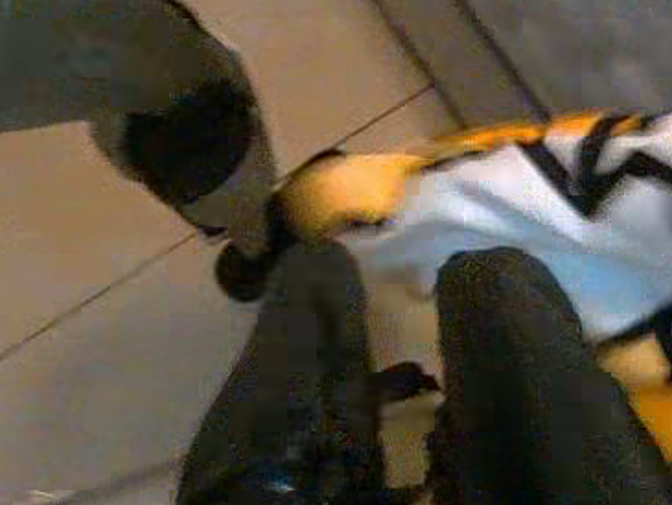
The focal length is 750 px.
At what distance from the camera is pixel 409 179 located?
0.18 meters

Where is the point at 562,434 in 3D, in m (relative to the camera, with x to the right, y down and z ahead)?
(0.020, 0.016, 0.064)

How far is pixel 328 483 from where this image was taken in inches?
2.52

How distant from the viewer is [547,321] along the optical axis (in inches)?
3.06

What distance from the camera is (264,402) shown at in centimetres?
6.8

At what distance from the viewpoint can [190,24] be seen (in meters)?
0.45

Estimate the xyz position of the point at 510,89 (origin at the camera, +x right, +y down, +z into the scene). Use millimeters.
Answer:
(143, -132, 593)

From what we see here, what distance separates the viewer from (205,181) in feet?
1.44

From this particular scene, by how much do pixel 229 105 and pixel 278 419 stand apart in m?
0.41

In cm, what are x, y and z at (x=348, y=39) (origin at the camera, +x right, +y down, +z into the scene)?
(1.6, -23.7, 81.5)

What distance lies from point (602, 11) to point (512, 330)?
30.6 cm

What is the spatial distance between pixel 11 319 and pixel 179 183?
53.6 centimetres

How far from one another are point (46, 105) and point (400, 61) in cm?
52.9

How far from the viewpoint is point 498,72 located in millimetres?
603

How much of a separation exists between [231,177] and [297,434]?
1.278ft

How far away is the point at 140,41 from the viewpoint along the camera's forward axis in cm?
36.4

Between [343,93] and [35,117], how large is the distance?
1.684 feet

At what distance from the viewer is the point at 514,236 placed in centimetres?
14.2
